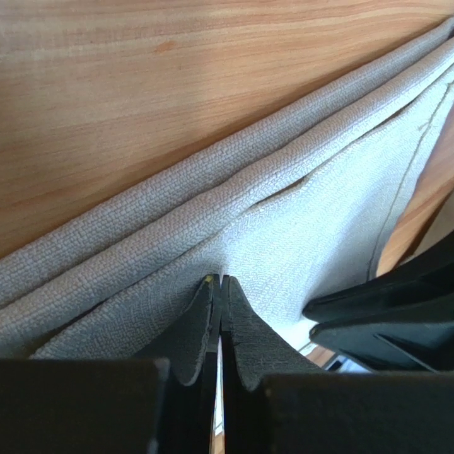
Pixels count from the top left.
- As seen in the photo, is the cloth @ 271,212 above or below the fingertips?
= above
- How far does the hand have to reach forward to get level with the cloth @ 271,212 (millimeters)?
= 15
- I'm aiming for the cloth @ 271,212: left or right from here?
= right
